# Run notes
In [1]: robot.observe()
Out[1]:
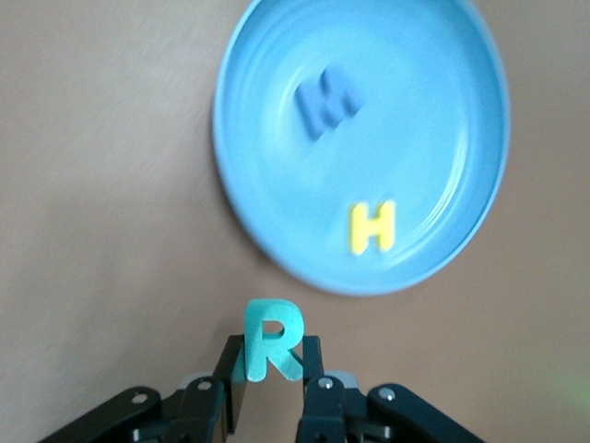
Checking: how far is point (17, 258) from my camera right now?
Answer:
0.177m
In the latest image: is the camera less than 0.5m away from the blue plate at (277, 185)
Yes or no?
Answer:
yes
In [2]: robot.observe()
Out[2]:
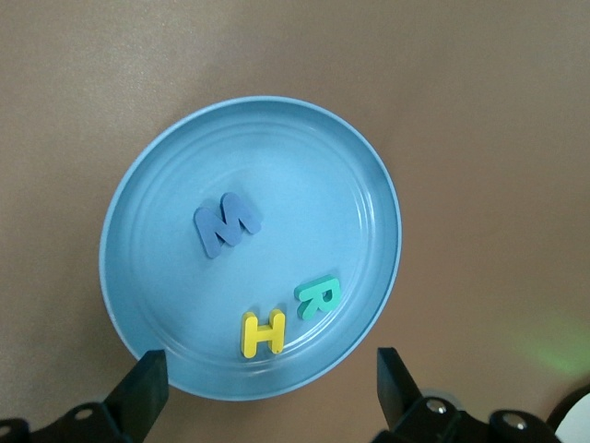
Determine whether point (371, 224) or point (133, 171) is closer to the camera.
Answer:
point (133, 171)
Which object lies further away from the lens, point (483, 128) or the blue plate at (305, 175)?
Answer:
point (483, 128)
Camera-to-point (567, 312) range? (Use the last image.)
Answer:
0.406m
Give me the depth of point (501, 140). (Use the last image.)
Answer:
0.317m
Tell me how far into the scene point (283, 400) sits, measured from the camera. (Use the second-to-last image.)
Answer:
0.235m
